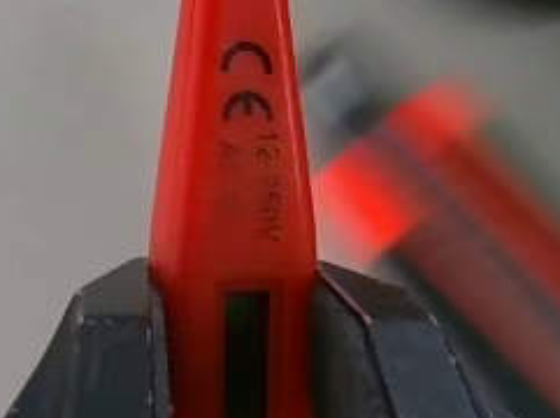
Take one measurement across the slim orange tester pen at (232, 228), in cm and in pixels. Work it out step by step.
True size ≈ 1.5 cm
Edges: (152, 228), (312, 228)
Size in pixels = 312 - 152 = 160 px
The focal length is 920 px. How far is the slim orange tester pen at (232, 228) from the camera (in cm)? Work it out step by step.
Distance from the camera = focal length * true size / size in pixels = 920 * 1.5 / 160 = 8.6 cm
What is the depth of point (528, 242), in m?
0.149
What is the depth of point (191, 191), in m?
0.085
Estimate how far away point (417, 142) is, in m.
0.155
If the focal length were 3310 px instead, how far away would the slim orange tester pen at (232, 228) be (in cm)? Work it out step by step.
Distance from the camera = focal length * true size / size in pixels = 3310 * 1.5 / 160 = 31.0 cm
